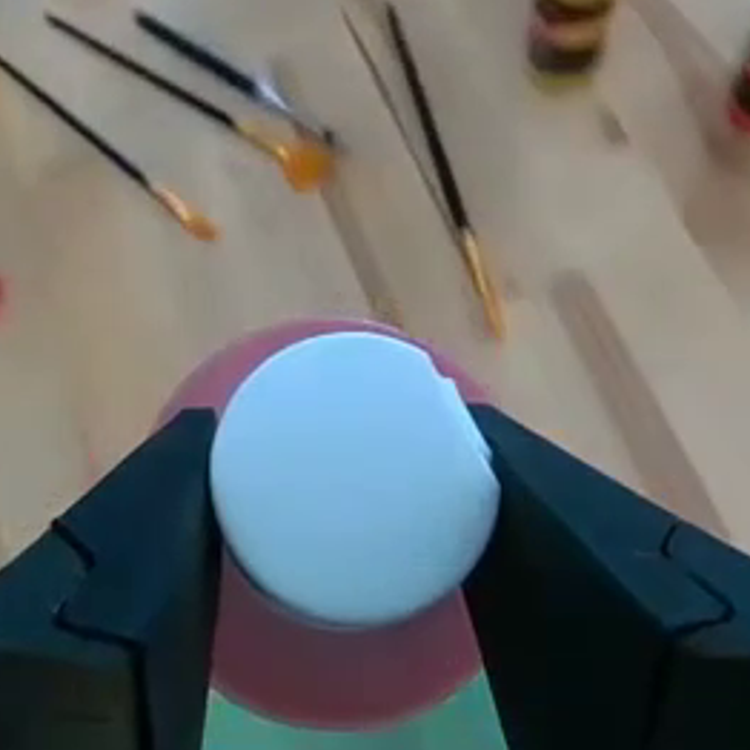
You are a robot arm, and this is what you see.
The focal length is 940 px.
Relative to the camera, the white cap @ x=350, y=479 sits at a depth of 8.9 centimetres.
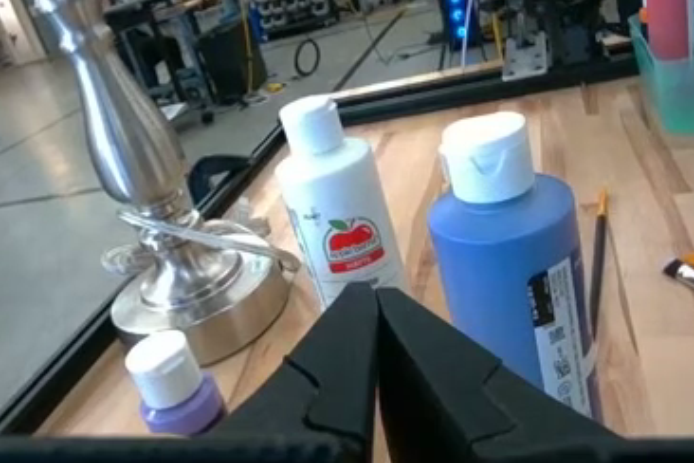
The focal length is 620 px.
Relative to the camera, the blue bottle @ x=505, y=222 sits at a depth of 21.0 centimetres.
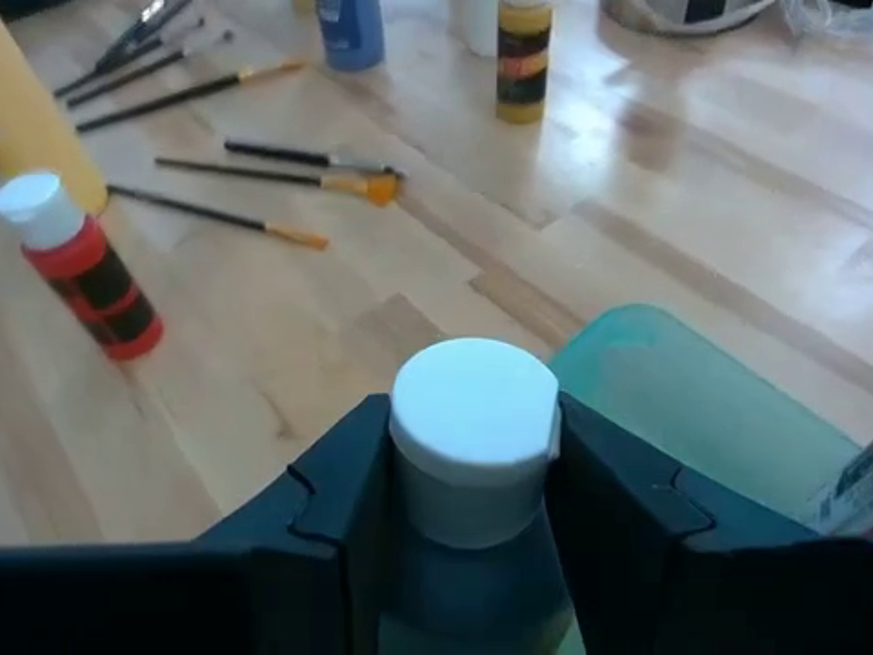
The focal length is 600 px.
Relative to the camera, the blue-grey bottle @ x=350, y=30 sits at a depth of 44.3 centimetres.
